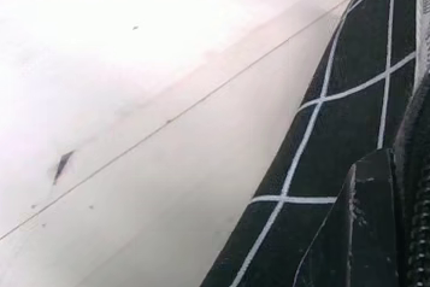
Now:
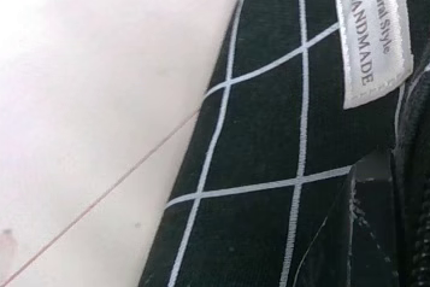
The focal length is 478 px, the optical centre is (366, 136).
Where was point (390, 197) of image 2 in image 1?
on the gripper
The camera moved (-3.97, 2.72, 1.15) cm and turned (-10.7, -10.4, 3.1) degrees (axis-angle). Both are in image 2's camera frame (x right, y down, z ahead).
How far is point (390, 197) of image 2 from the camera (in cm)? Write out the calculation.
In image 1: it moves with the camera, so can't triangulate
Depth ≈ 7.1 cm
